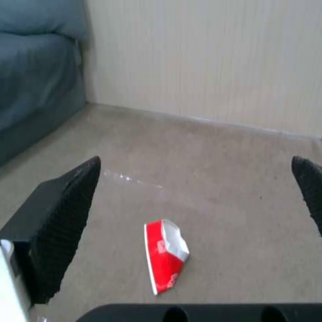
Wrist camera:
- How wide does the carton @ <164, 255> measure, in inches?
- Somewhere near 4.3 inches.
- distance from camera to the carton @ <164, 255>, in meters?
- Depth: 0.532 meters.
